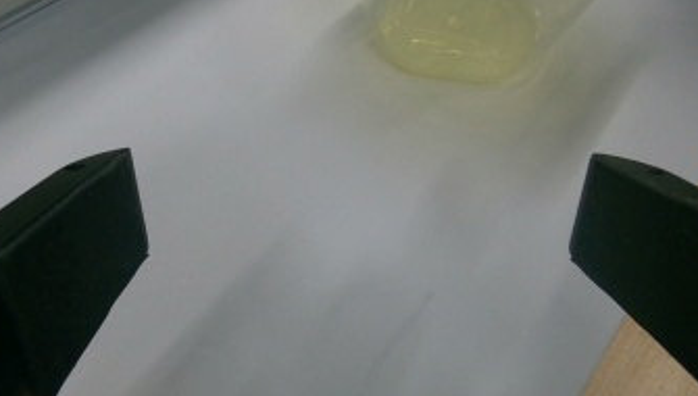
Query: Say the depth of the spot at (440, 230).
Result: 5.7in
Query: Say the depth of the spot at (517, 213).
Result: 5.9in
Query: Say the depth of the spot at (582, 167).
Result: 6.3in
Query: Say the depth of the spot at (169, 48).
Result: 6.9in
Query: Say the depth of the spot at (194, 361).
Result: 4.8in
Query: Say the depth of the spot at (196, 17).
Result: 7.3in
